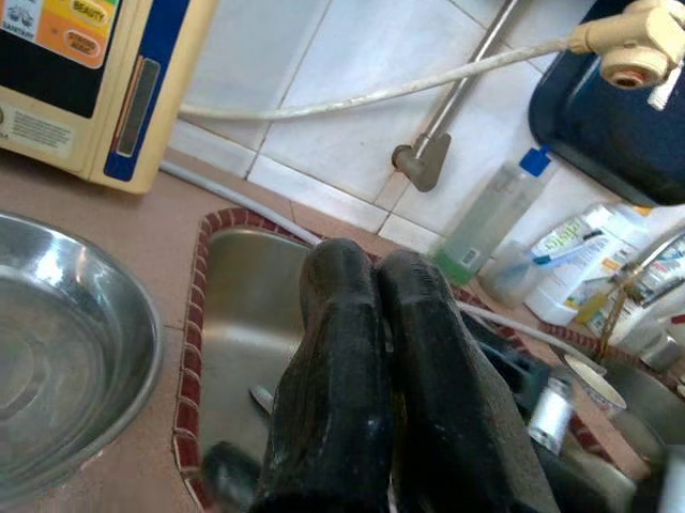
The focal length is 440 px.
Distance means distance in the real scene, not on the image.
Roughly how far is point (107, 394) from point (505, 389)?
7.65 inches

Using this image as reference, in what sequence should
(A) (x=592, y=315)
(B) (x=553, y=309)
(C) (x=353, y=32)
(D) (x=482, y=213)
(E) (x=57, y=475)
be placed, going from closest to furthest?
(E) (x=57, y=475), (C) (x=353, y=32), (D) (x=482, y=213), (B) (x=553, y=309), (A) (x=592, y=315)

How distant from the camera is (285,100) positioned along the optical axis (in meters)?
0.465

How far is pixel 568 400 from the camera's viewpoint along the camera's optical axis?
0.144 metres

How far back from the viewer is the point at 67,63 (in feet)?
0.835

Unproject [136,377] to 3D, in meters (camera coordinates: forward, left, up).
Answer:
(0.196, 0.096, -0.056)

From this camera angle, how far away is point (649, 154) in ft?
1.786

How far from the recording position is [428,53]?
0.480m

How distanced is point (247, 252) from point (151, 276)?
151 millimetres

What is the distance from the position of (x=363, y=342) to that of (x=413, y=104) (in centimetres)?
48.9

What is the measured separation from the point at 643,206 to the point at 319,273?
694mm

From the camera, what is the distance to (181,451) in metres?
0.203

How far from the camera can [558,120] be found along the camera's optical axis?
51.9 cm

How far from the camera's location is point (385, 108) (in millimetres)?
500

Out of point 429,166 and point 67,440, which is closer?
point 67,440

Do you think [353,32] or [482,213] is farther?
[482,213]

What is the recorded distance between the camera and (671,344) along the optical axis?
2.610 ft

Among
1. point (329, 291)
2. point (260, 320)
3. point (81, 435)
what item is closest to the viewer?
point (329, 291)

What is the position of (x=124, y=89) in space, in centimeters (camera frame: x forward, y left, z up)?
(27.2, 14.2, 10.7)

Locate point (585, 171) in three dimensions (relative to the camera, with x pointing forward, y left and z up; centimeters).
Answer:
(58.3, -32.9, 11.7)

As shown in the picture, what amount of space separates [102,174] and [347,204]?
0.310m

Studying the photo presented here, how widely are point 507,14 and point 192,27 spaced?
35.5 cm
